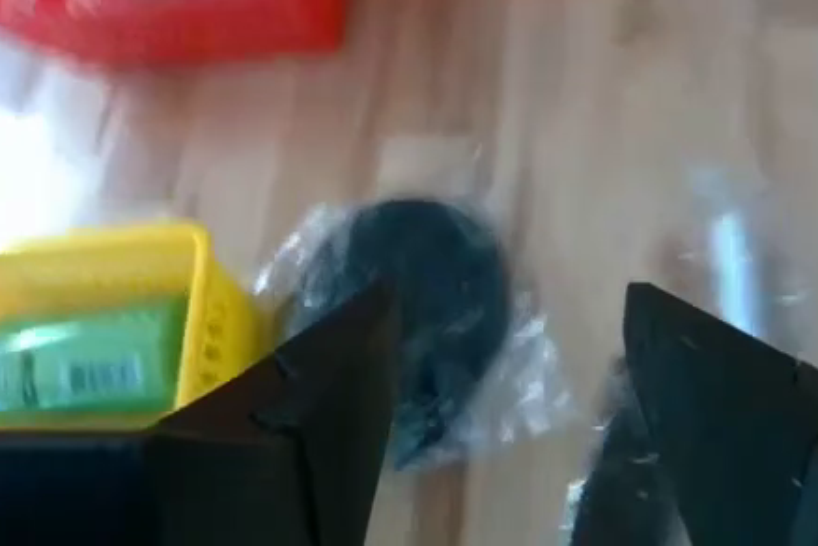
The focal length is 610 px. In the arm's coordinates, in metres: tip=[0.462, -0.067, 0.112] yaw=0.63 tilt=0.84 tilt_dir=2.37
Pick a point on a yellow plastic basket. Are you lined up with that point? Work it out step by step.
Yellow plastic basket: at (62, 264)
Going straight down, the gripper lands at: (540, 401)
Error right in the image ~ -0.137 m
Error up in the image ~ 0.036 m
Image right, in the arm's axes = (cos(yaw), sin(yaw)) = (cos(0.63), sin(0.63)) = (0.808, 0.589)
Image up, in the arm's axes = (-sin(yaw), cos(yaw)) = (-0.589, 0.808)
Move = error right * image right + error up * image up = -0.137 * (0.808, 0.589) + 0.036 * (-0.589, 0.808) = (-0.132, -0.052) m
Target = tip + move = (0.462, -0.067) + (-0.132, -0.052) = (0.330, -0.119) m
Distance to move = sqrt((-0.132)**2 + (-0.052)**2) = 0.142 m
Lined up (within 0.02 m)? 0.142 >= 0.02, so no
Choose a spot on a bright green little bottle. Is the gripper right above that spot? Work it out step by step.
Bright green little bottle: at (62, 376)
Going straight down, the gripper lands at: (540, 401)
Error right in the image ~ -0.147 m
Error up in the image ~ 0.007 m
Image right, in the arm's axes = (cos(yaw), sin(yaw)) = (cos(0.63), sin(0.63)) = (0.808, 0.589)
Image up, in the arm's axes = (-sin(yaw), cos(yaw)) = (-0.589, 0.808)
Move = error right * image right + error up * image up = -0.147 * (0.808, 0.589) + 0.007 * (-0.589, 0.808) = (-0.123, -0.081) m
Target = tip + move = (0.462, -0.067) + (-0.123, -0.081) = (0.339, -0.148) m
Distance to move = sqrt((-0.123)**2 + (-0.081)**2) = 0.147 m
Lined up (within 0.02 m)? 0.147 >= 0.02, so no
